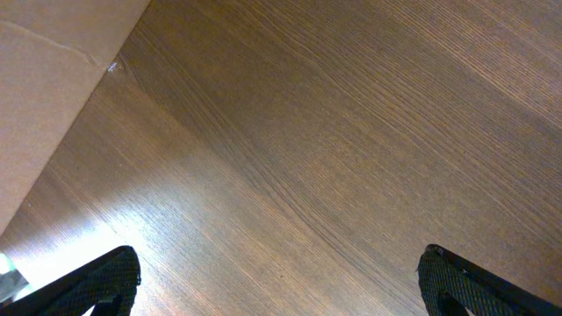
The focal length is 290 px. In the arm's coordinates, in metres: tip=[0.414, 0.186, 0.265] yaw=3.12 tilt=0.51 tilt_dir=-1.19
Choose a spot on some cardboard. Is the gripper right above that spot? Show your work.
Cardboard: at (63, 35)
Going straight down, the gripper lands at: (327, 187)
Offset right in the image ≈ -0.332 m
Offset up in the image ≈ 0.191 m
Image right, in the arm's axes = (cos(yaw), sin(yaw)) = (cos(3.12), sin(3.12)) = (-1.000, 0.022)
Image up, in the arm's axes = (-sin(yaw), cos(yaw)) = (-0.022, -1.000)
Move = offset right · image right + offset up · image up = -0.332 · (-1.000, 0.022) + 0.191 · (-0.022, -1.000) = (0.328, -0.198) m
Goal = tip + move = (0.414, 0.186) + (0.328, -0.198) = (0.742, -0.012) m
Length of the move = √(0.328² + (-0.198)²) = 0.383 m
Lined up (within 0.02 m)? 0.383 ≥ 0.02, so no
